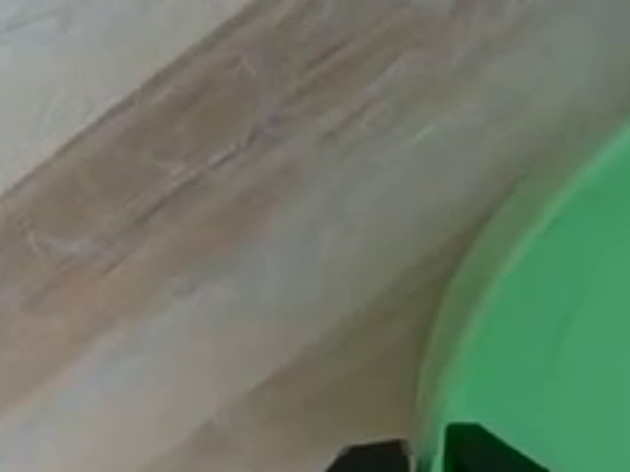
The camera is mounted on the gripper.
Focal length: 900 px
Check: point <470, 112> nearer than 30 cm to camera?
Yes
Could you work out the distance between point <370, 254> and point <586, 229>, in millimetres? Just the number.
33
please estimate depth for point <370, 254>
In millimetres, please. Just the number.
140
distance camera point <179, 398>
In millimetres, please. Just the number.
140
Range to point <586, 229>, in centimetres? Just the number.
13.3
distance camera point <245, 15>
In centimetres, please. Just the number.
13.2
